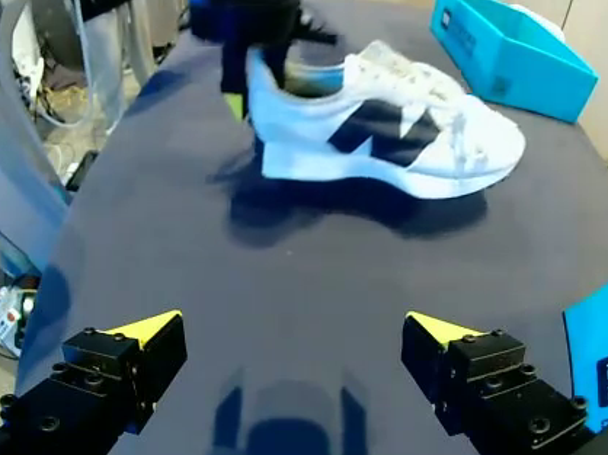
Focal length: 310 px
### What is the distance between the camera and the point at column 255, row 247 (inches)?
About 12.3 inches

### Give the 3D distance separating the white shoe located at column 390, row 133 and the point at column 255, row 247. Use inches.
About 6.9 inches

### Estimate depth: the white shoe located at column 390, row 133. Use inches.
About 9.9 inches

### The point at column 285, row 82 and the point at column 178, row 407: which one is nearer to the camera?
The point at column 178, row 407

